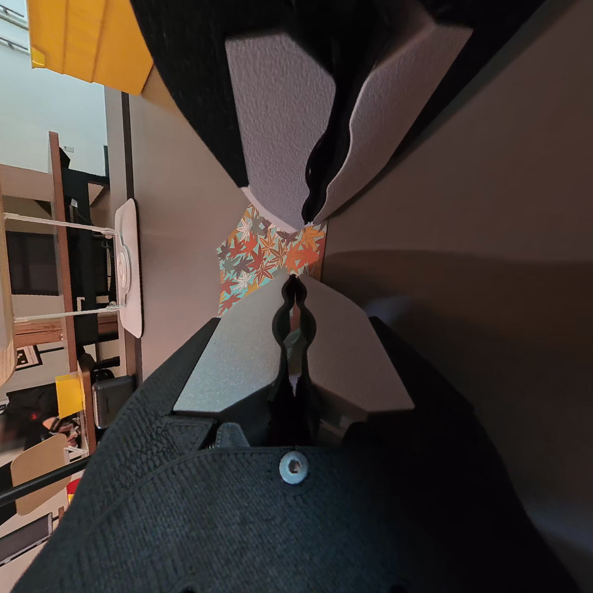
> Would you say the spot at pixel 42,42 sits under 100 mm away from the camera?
nope
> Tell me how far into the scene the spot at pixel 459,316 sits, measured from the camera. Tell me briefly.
Approximately 92 mm.
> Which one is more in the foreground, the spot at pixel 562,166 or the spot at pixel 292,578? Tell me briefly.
The spot at pixel 292,578 is closest.
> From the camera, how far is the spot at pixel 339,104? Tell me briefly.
That's 76 mm.
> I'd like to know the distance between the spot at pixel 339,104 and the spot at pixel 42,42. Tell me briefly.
That's roughly 379 mm.
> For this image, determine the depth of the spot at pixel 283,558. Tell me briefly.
Looks like 39 mm.
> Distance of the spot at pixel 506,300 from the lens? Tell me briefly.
I'd estimate 82 mm.
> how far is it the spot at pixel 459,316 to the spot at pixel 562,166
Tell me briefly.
Straight line: 52 mm.
